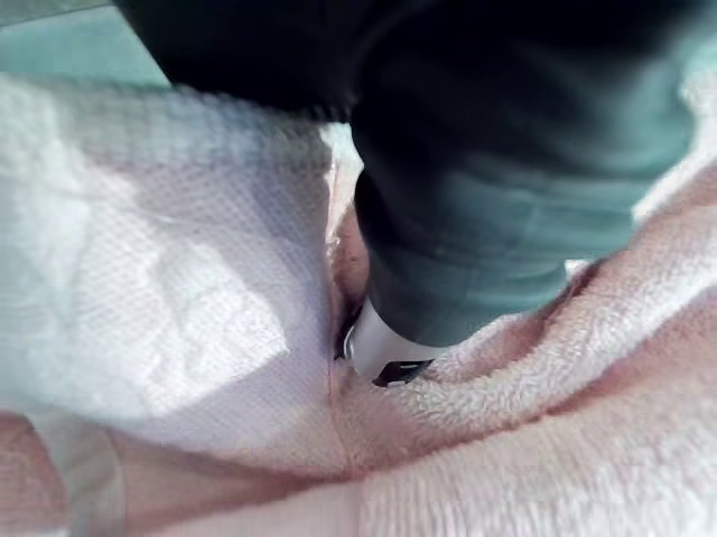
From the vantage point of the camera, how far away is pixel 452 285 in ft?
0.30

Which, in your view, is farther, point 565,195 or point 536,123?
point 565,195

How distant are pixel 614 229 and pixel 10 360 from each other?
0.21m

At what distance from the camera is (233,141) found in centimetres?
10.3

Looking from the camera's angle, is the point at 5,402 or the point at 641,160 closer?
the point at 641,160

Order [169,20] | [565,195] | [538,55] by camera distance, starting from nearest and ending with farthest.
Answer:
[538,55] < [169,20] < [565,195]

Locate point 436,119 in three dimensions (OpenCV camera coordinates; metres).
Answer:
(0.017, -0.041, 0.086)

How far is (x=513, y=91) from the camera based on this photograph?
0.170ft

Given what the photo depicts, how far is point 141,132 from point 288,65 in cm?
7.6

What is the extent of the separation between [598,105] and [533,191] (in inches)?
1.06

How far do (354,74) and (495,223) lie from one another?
5.7 cm

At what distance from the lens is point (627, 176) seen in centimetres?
8.2

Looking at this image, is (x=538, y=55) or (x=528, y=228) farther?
(x=528, y=228)

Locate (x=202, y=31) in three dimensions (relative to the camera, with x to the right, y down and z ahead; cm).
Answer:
(-3.5, -5.2, 7.1)

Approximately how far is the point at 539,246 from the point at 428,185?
0.04 metres

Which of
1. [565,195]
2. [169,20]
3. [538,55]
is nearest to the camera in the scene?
[538,55]

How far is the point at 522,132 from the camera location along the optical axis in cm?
6.2

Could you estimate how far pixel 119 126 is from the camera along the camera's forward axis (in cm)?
12.1

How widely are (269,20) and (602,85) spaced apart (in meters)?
0.06

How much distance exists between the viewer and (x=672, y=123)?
6.0 centimetres

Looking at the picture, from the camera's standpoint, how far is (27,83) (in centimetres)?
6.9

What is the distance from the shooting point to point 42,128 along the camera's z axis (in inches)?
4.29

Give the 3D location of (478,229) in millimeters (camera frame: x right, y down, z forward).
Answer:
(32, -15, 97)
